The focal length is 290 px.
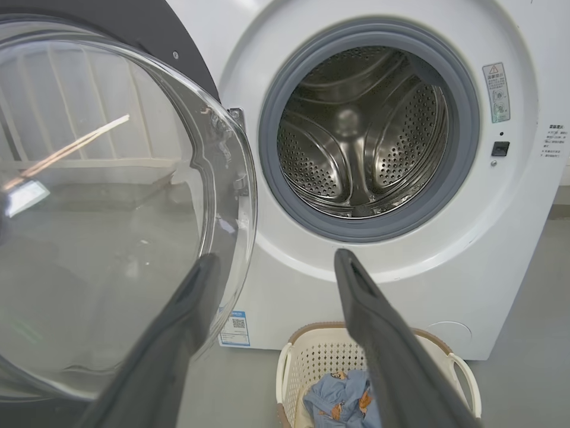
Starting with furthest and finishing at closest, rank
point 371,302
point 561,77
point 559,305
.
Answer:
point 559,305 > point 561,77 > point 371,302

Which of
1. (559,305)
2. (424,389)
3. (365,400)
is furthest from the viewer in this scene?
(559,305)

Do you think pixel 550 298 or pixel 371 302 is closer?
pixel 371 302

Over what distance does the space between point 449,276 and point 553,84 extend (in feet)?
1.030

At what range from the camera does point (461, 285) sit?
504mm

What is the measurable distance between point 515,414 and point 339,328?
0.338m

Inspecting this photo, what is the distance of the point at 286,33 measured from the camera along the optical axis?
0.371m

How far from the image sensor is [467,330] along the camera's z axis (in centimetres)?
55.1

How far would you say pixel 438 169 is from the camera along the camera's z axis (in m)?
0.447

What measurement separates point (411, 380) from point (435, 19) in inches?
16.91

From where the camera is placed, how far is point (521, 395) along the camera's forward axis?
53.0 centimetres

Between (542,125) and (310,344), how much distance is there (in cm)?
49.5

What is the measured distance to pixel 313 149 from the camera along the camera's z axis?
47.6cm

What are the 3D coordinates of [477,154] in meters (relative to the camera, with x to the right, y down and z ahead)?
(0.281, -0.086, 0.423)

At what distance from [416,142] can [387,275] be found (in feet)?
0.764

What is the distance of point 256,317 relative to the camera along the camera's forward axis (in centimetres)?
58.2

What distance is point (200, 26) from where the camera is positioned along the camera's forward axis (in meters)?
0.367

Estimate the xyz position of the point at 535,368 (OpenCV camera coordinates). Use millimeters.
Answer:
(507, 312, 578)

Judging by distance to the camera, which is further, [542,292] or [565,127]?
[542,292]

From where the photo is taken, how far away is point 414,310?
1.774 ft

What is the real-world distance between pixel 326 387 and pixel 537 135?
49.9 cm

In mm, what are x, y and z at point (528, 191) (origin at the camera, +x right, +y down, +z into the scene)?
(355, -33, 418)

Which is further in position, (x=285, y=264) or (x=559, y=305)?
(x=559, y=305)
